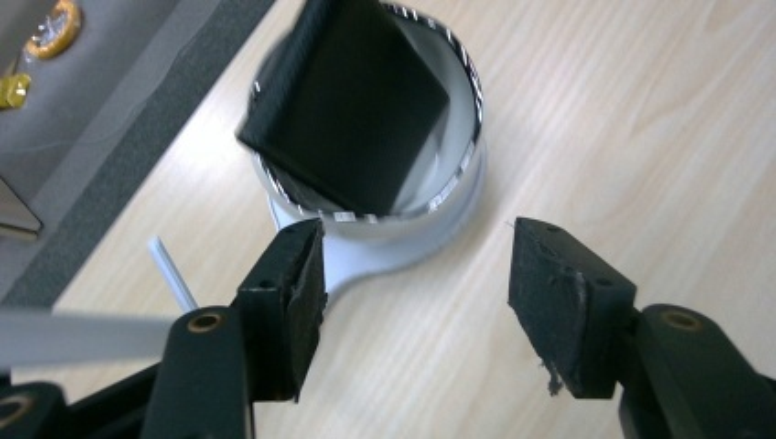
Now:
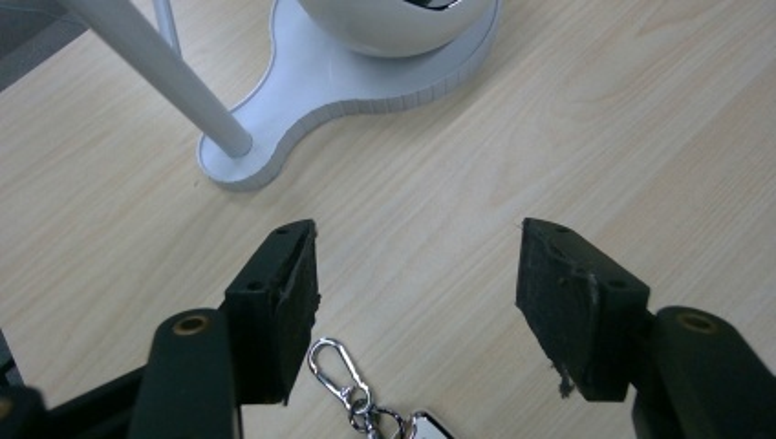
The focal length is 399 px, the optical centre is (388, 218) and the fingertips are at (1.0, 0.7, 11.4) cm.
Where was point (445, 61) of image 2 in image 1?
[445, 215]
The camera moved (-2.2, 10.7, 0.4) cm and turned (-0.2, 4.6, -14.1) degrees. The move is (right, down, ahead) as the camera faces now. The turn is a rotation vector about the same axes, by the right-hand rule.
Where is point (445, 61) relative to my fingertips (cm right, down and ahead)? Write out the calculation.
Same point in image 1: (445, 215)
Lens distortion: small
Corrected for the turn = (445, 215) rotated by (0.2, -4.6, 14.1) degrees = (412, 224)
Disparity in y = 224 - 61 = 163 px
Pixels from centre = 224 - 218 = 6 px
Depth = (focal length × move down - pixels from centre × move ahead) / disparity = (399 × 10.7 - 6 × 0.4) / 163 = (4269.3 - 2.4) / 163 = 4266.9 / 163 = 26.2 cm
Right of the camera = (x - centre x) × depth / focal length = (445 - 388) × 26.2 / 399 = 3.7 cm
Down from the camera = (y - centre y) × depth / focal length = (61 - 218) × 26.2 / 399 = -10.3 cm
From the fingertips = (right, down, depth) - fingertips = (3.7, -10.3, 26.2) - (1.0, 0.7, 11.4) = (2.7, -11.0, 14.8) cm
Would closing now pinch that exact spot? no
